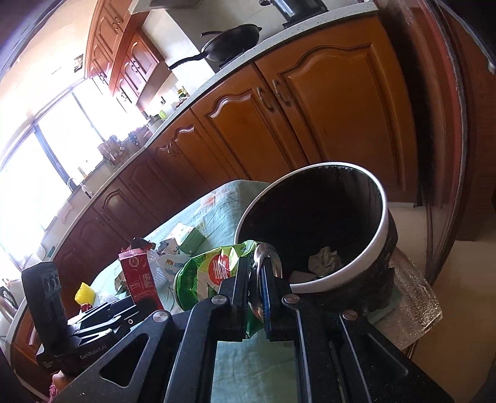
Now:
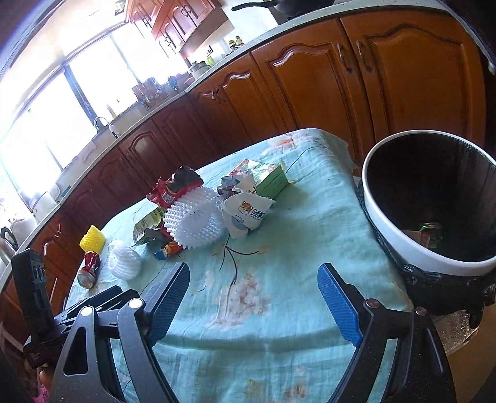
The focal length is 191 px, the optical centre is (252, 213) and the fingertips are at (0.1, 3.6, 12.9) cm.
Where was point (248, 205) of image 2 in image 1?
[171, 261]
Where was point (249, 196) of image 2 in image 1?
[170, 255]
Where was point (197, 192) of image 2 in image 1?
[148, 254]
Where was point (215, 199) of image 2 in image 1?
[157, 258]
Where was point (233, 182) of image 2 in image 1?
[165, 246]
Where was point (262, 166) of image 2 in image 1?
[186, 229]
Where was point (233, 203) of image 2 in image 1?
[162, 261]
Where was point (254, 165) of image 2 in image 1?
[182, 228]
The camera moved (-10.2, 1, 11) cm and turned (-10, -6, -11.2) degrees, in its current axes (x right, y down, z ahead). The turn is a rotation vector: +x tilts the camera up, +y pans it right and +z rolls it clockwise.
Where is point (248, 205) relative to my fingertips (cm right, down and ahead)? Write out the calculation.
In image 1: (171, 261)
Lens distortion: too large to triangulate
Depth ≈ 18.5 cm
Right of the camera = (x - centre x) * depth / focal length = (248 - 252) * 18.5 / 191 = -0.4 cm
Down from the camera = (y - centre y) * depth / focal length = (205 - 213) * 18.5 / 191 = -0.8 cm
From the fingertips = (right, down, depth) - fingertips = (-0.4, -0.8, 18.5) - (0.1, 3.6, 12.9) = (-0.5, -4.4, 5.6) cm
Between the fingers? no
